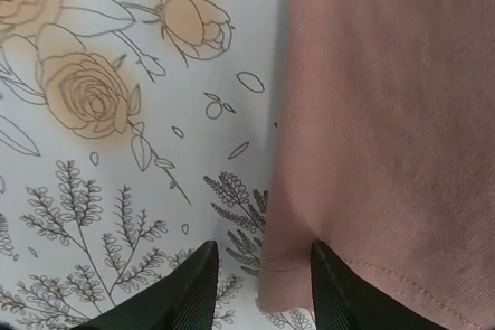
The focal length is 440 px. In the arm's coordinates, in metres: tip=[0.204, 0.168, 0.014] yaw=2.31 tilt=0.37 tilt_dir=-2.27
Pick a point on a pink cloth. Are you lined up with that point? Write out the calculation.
Pink cloth: at (451, 149)
Where the gripper would land: (263, 246)
Error right in the image: about 0.056 m
Error up in the image: about 0.037 m
Image right, in the arm's axes = (cos(yaw), sin(yaw)) = (cos(2.31), sin(2.31)) = (-0.674, 0.739)
Image up, in the arm's axes = (-sin(yaw), cos(yaw)) = (-0.739, -0.674)
Move = error right * image right + error up * image up = 0.056 * (-0.674, 0.739) + 0.037 * (-0.739, -0.674) = (-0.065, 0.016) m
Goal = tip + move = (0.204, 0.168) + (-0.065, 0.016) = (0.139, 0.184) m
Length of the move = sqrt((-0.065)^2 + 0.016^2) = 0.067 m
Lined up (within 0.02 m)? 0.067 >= 0.02, so no
